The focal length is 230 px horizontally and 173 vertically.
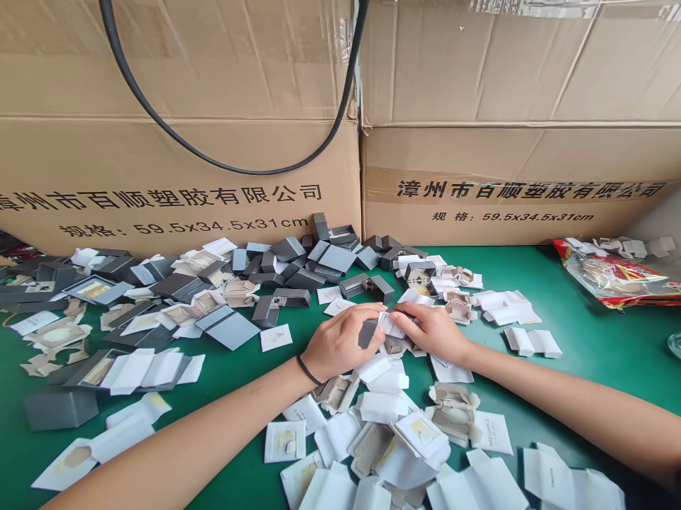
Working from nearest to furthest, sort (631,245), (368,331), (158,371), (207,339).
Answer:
1. (368,331)
2. (158,371)
3. (207,339)
4. (631,245)

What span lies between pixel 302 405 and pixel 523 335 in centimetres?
31.5

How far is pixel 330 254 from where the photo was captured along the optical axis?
0.375 meters

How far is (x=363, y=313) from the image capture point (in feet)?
0.829

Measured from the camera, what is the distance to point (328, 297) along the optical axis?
401 mm

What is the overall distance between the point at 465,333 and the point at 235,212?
458mm

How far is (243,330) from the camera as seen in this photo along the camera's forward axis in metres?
0.342

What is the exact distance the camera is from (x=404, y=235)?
0.474 meters

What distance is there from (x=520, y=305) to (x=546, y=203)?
256 mm

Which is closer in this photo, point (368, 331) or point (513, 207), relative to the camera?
point (368, 331)

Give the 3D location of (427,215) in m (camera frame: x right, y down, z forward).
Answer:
(0.171, -0.101, 0.422)

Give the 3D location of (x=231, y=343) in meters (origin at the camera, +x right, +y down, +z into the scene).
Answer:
(-0.143, 0.160, 0.331)

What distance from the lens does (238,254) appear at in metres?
0.436

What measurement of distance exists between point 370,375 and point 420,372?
0.072 meters

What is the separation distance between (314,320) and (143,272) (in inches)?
12.46

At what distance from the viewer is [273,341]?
339mm

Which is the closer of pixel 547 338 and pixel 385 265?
pixel 547 338

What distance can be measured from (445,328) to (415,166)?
31.5 centimetres

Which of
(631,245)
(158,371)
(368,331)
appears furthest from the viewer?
(631,245)

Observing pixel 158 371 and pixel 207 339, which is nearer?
pixel 158 371

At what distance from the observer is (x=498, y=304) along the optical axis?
348mm

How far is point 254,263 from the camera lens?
42.8 centimetres

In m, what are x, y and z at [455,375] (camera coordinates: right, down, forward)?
(0.149, 0.206, 0.271)
